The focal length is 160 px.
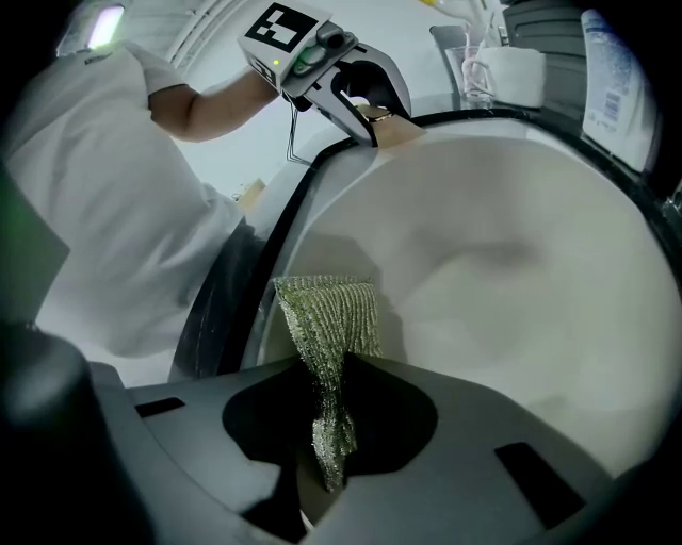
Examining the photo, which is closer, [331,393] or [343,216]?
[331,393]

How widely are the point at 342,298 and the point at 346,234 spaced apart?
0.054 m

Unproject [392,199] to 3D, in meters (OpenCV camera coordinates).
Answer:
(0.047, -0.063, 0.130)

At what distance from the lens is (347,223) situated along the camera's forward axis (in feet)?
0.417

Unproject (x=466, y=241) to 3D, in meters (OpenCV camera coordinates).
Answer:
(0.122, -0.029, 0.130)

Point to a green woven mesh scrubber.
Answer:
(325, 314)

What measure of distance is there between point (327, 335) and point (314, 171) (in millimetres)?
189

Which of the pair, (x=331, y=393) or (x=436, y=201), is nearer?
(x=331, y=393)

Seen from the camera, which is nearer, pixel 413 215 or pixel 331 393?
pixel 331 393

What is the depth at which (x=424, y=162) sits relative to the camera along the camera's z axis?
11.8cm

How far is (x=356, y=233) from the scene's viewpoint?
5.25 inches

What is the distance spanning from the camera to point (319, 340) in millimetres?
92

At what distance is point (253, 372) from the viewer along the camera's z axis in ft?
0.213

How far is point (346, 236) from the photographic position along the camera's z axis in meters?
0.130

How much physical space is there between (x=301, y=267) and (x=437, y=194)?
13.4 centimetres

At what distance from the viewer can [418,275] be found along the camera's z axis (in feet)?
0.492

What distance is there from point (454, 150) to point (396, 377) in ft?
0.589

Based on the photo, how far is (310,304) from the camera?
9.7cm
